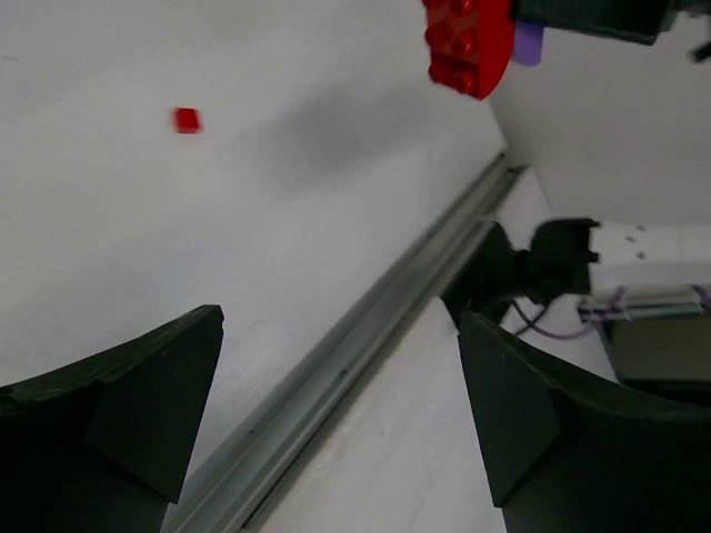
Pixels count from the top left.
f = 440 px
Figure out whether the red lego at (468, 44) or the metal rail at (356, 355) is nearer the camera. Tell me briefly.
Should be the red lego.
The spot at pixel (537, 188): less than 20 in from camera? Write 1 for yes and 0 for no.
0
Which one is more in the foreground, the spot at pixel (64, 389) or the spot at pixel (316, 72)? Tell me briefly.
The spot at pixel (64, 389), I think.
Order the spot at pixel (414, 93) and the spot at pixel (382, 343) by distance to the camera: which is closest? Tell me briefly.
The spot at pixel (382, 343), I think.
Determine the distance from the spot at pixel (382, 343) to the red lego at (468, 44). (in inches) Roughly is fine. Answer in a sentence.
It's about 13 in.
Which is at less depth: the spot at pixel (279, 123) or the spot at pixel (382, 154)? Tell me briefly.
the spot at pixel (279, 123)
